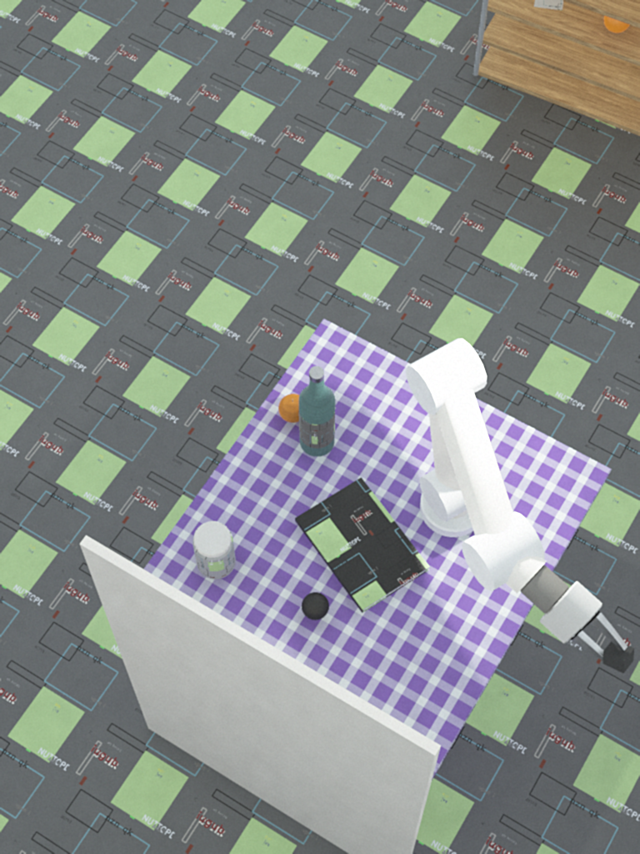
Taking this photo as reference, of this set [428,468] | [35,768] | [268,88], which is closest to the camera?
[428,468]

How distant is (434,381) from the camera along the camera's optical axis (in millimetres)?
2701

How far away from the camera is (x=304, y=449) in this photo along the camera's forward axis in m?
3.17

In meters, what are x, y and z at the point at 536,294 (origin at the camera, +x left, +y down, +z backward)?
(-0.642, -0.392, -4.358)

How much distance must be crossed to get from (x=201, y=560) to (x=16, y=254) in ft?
5.88

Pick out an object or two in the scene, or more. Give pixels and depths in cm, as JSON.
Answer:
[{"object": "block", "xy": [617, 657], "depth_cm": 264.2}, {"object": "ball", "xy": [315, 605], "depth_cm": 295.9}]

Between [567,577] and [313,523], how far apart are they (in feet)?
3.64

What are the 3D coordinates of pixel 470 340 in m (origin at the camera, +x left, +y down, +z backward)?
(-0.439, -0.252, -4.285)

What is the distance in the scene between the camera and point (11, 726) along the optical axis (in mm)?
3755

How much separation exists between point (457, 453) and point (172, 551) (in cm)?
70.2

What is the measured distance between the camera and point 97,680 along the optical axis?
381.2cm

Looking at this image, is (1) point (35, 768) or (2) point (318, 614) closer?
(2) point (318, 614)

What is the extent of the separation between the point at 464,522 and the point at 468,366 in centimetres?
46.7

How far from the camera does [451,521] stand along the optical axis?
10.062ft

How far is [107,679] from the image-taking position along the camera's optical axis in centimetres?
381.3

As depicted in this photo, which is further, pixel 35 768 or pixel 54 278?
pixel 54 278

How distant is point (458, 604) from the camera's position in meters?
3.02

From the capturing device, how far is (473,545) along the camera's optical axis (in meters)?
2.67
